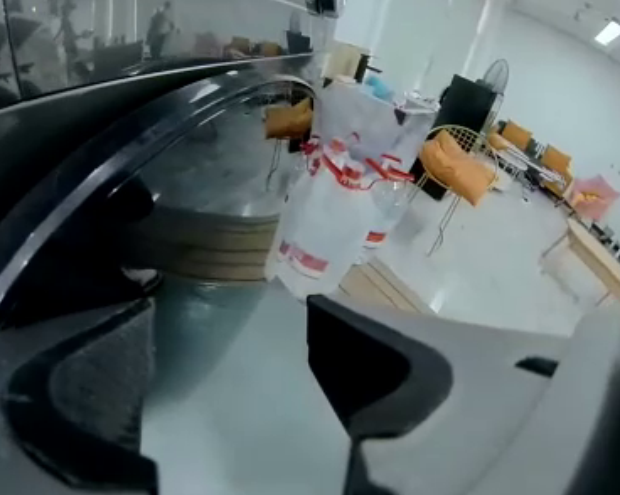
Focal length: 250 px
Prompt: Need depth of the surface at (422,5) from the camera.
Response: 1.743 meters

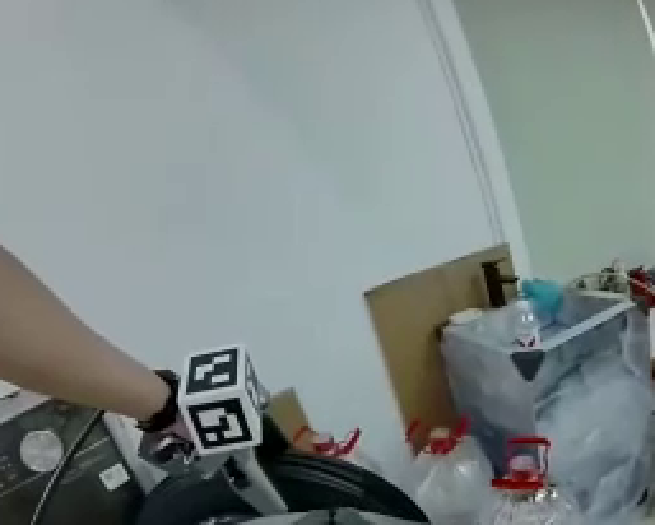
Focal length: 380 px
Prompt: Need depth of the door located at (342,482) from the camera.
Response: 0.442 meters

